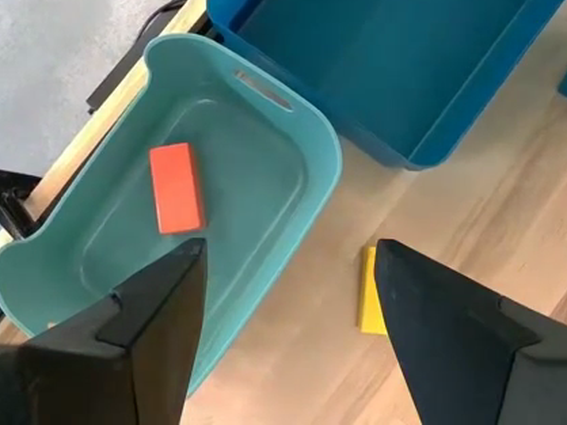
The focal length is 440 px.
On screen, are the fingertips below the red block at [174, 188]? Yep.
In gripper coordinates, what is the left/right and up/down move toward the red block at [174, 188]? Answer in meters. Left: 0.070 m, down: 0.051 m.
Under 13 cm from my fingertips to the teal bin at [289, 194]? Nope.
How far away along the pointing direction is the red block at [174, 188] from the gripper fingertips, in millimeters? 188 mm.
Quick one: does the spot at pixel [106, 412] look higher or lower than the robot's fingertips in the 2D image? Lower.
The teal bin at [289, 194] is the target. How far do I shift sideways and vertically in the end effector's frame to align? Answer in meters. Right: 0.012 m, down: 0.064 m.
